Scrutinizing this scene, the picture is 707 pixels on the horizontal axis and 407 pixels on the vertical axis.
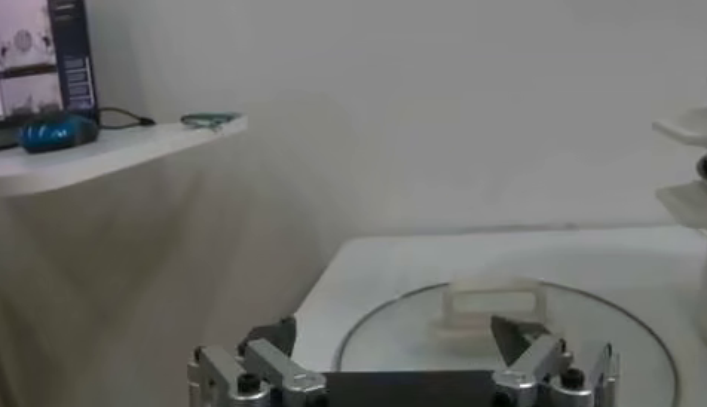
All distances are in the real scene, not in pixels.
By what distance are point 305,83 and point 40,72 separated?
15.13 inches

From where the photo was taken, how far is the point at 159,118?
0.811 m

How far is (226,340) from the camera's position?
91.2cm

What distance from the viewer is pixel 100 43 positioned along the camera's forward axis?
799mm

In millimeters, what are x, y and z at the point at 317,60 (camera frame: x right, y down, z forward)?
(-53, -210, 723)

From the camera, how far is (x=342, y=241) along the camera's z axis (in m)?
0.800

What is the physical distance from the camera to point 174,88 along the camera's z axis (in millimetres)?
791

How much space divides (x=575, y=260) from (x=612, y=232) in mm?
110

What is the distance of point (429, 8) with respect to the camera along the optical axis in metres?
0.665

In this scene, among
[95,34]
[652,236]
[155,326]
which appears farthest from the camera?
[155,326]

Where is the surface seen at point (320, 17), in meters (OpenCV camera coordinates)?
(-0.047, -0.267, 0.704)

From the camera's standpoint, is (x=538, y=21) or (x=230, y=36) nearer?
(x=538, y=21)

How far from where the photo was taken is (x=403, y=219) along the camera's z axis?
76.2cm

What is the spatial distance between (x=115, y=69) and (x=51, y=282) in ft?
1.510

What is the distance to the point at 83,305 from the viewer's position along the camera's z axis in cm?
96.9

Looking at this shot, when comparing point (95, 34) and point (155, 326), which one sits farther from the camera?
point (155, 326)

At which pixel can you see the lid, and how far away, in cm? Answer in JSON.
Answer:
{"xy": [633, 363], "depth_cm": 39.3}

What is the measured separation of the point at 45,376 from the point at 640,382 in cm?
114.4

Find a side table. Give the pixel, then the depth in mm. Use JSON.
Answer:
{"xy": [55, 164], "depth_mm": 389}
